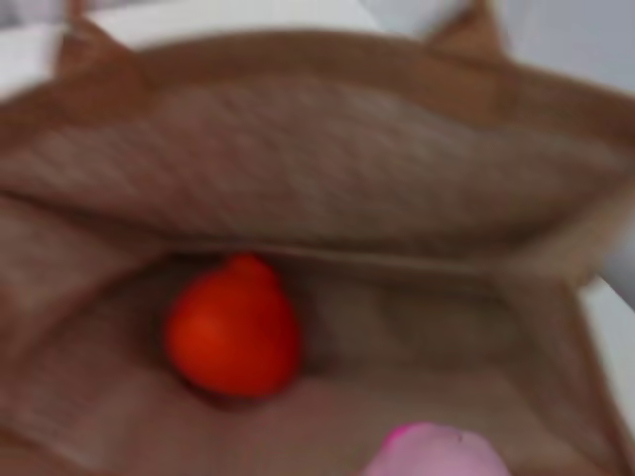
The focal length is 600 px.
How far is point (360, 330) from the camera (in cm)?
43.2
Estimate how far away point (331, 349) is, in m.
0.422
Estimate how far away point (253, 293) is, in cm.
39.3
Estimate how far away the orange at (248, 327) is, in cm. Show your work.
Real size ~ 8.3 cm
Edges: (181, 372), (288, 301)
Size in the image = sqrt((288 - 181)**2 + (372 - 301)**2) = 128 px
Depth = focal length * real size / size in the image = 600 * 8.3 / 128 = 38.9 cm
